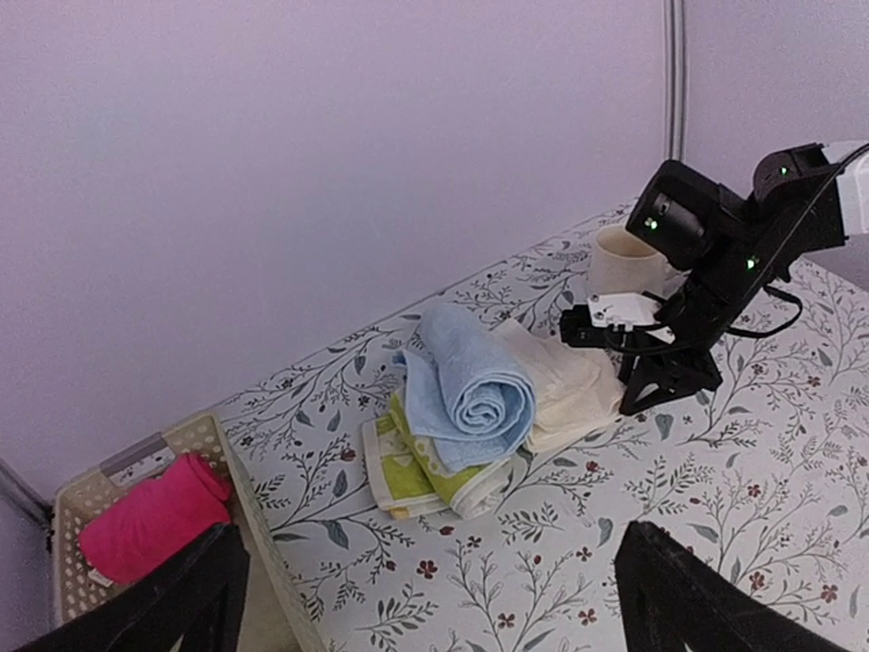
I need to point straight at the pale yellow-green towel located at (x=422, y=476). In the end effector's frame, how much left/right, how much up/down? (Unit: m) Left: 0.008m, down: 0.213m
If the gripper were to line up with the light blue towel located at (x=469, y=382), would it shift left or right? Right
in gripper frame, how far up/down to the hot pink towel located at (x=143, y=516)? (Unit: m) Down: 0.223m
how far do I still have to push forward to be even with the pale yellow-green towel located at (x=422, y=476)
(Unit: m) 0.240m
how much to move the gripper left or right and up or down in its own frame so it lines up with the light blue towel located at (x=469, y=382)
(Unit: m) Right: 0.029m, down: 0.112m
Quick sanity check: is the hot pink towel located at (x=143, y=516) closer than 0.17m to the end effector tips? No
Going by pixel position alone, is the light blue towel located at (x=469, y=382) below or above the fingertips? Above
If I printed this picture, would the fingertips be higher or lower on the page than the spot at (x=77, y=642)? Higher
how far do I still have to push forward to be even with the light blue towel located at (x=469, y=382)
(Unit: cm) 24.1cm
